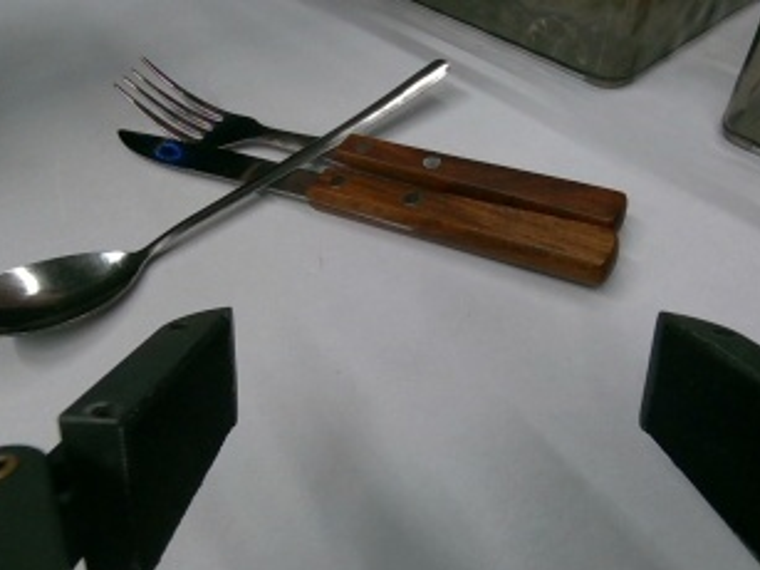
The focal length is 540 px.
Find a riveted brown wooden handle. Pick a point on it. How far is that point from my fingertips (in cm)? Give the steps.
Where the fingertips would meet: at (428, 329), depth ≈ 11.2 cm
Riveted brown wooden handle: at (488, 182), depth ≈ 16.6 cm
Forward = object depth - fingertip depth = 16.6 - 11.2 = 5.4 cm
Right of the fingertips ≈ 2.3 cm
Down from the fingertips ≈ -4.2 cm
Straight-line distance = √(forward² + right² + down²) = √(5.4² + 2.3² + (-4.2)²) = 7.2 cm
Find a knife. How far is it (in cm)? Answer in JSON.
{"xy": [558, 246], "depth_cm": 14.7}
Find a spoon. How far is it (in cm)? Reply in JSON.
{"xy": [40, 293], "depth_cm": 16.3}
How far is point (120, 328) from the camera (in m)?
0.163
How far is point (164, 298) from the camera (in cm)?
16.8
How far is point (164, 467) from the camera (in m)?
0.068
